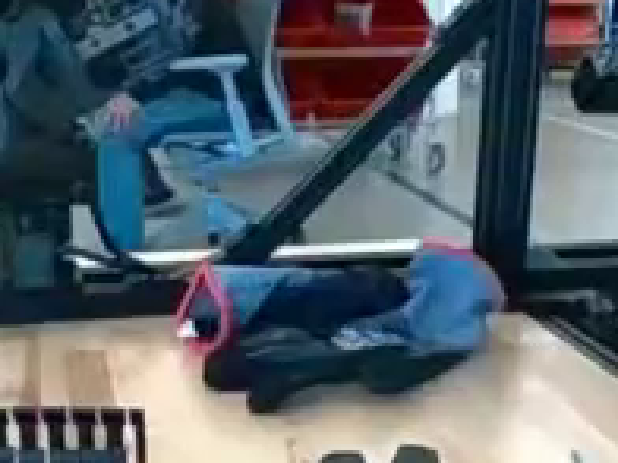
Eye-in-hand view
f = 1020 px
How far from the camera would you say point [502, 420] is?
56.1 cm
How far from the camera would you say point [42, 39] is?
57.4 cm
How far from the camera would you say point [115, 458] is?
45.1 cm
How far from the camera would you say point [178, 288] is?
72.9 cm
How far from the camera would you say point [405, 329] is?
67.5 cm
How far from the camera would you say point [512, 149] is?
78.0 cm
